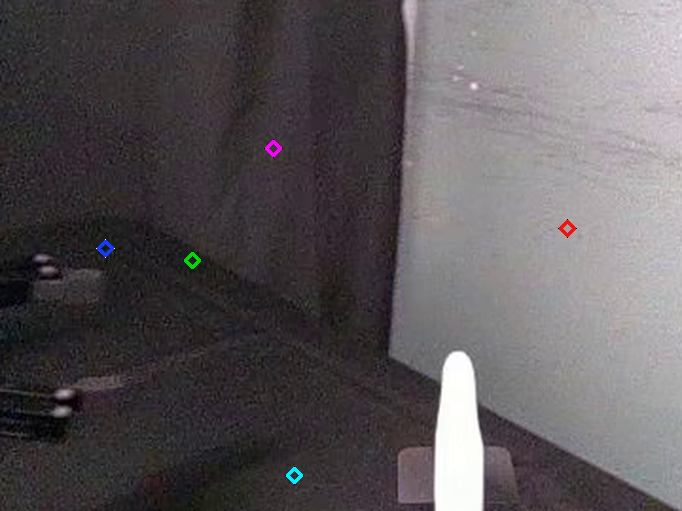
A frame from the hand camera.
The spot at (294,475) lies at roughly 19 in from the camera.
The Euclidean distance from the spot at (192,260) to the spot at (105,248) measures 4 in.
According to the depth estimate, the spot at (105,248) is 32 in from the camera.
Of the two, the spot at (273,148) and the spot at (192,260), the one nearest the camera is the spot at (192,260).
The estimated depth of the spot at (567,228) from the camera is 32 in.
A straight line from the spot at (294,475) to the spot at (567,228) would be 18 in long.
